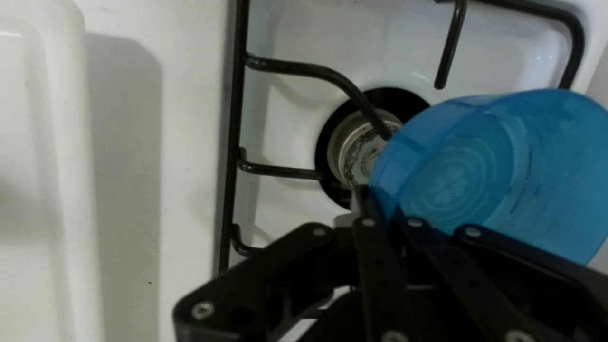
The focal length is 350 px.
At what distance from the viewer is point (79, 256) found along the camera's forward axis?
7.41 inches

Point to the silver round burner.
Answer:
(360, 161)

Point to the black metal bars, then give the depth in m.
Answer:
[280,170], 0.205 m

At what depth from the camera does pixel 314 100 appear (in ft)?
0.800

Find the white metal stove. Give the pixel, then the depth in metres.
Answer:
[195, 166], 0.221 metres

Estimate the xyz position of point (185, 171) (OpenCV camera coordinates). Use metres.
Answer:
(-0.077, -0.001, 0.221)

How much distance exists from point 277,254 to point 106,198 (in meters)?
0.159

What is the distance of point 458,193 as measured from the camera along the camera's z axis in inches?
7.92

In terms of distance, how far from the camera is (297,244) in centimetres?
11.2

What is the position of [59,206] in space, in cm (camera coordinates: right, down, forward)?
(-12.5, 1.7, 17.6)

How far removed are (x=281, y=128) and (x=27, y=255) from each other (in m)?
0.161

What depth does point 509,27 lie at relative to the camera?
238 mm

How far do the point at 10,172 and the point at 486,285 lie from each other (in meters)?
0.203

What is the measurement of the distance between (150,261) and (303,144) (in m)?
0.134

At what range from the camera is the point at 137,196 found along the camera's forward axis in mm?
221

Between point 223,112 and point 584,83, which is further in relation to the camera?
point 584,83

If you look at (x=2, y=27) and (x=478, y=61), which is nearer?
(x=2, y=27)

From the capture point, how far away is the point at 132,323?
0.257 m

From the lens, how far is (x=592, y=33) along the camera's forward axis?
0.232m

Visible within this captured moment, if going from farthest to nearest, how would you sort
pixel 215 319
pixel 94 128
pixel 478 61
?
1. pixel 478 61
2. pixel 94 128
3. pixel 215 319
